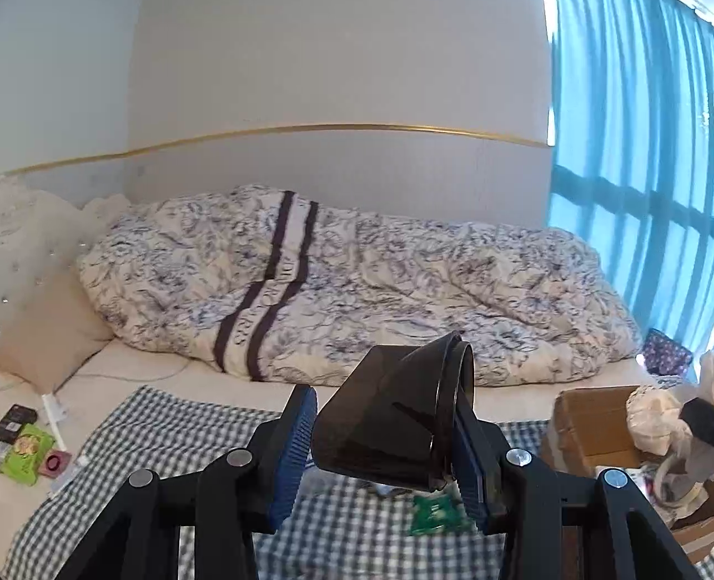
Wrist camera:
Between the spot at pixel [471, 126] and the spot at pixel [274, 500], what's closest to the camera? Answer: the spot at pixel [274, 500]
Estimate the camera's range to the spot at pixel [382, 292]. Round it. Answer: around 93 cm
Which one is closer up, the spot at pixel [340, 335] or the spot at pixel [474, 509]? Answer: the spot at pixel [474, 509]
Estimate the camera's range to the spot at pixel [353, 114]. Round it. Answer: around 128 cm
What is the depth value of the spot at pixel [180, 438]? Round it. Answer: around 52 cm
